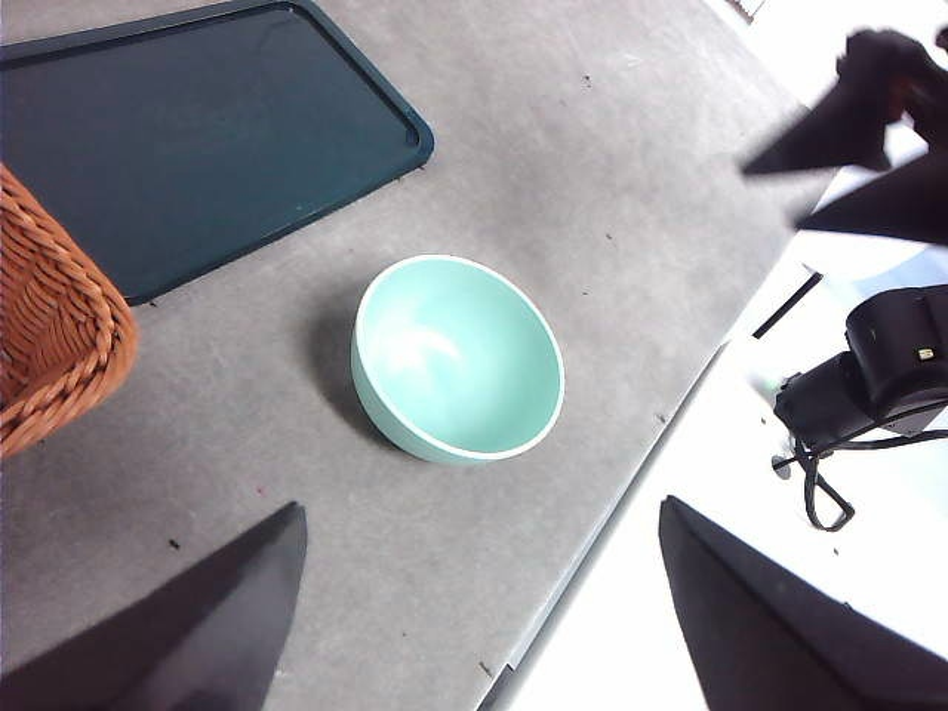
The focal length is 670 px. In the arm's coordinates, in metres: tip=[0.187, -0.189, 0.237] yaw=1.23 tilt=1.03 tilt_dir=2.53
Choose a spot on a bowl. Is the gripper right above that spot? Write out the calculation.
Bowl: at (455, 354)
Where the gripper would land: (279, 701)
Gap right in the picture ≈ 0.071 m
Gap up in the picture ≈ 0.194 m
Picture right, in the arm's axes = (cos(yaw), sin(yaw)) = (cos(1.23), sin(1.23)) = (0.334, 0.942)
Picture up, in the arm's axes = (-sin(yaw), cos(yaw)) = (-0.942, 0.334)
Move = gap right × picture right + gap up × picture up = 0.071 × (0.334, 0.942) + 0.194 × (-0.942, 0.334) = (-0.159, 0.132) m
Goal = tip + move = (0.187, -0.189) + (-0.159, 0.132) = (0.028, -0.057) m
Length of the move = √((-0.159)² + 0.132²) = 0.207 m
Lined up (within 0.02 m)? 0.207 ≥ 0.02, so no
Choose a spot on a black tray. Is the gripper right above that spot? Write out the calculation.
Black tray: at (188, 137)
Where the gripper would land: (279, 701)
Gap right in the picture ≈ -0.105 m
Gap up in the picture ≈ 0.287 m
Picture right, in the arm's axes = (cos(yaw), sin(yaw)) = (cos(1.23), sin(1.23)) = (0.334, 0.942)
Picture up, in the arm's axes = (-sin(yaw), cos(yaw)) = (-0.942, 0.334)
Move = gap right × picture right + gap up × picture up = -0.105 × (0.334, 0.942) + 0.287 × (-0.942, 0.334) = (-0.305, -0.003) m
Goal = tip + move = (0.187, -0.189) + (-0.305, -0.003) = (-0.118, -0.192) m
Length of the move = √((-0.305)² + (-0.003)²) = 0.305 m
Lined up (within 0.02 m)? 0.305 ≥ 0.02, so no
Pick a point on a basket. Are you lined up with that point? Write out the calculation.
Basket: at (67, 326)
Where the gripper would land: (279, 701)
Gap right in the picture ≈ -0.115 m
Gap up in the picture ≈ 0.121 m
Picture right, in the arm's axes = (cos(yaw), sin(yaw)) = (cos(1.23), sin(1.23)) = (0.334, 0.942)
Picture up, in the arm's axes = (-sin(yaw), cos(yaw)) = (-0.942, 0.334)
Move = gap right × picture right + gap up × picture up = -0.115 × (0.334, 0.942) + 0.121 × (-0.942, 0.334) = (-0.152, -0.068) m
Goal = tip + move = (0.187, -0.189) + (-0.152, -0.068) = (0.035, -0.257) m
Length of the move = √((-0.152)² + (-0.068)²) = 0.167 m
Lined up (within 0.02 m)? 0.167 ≥ 0.02, so no
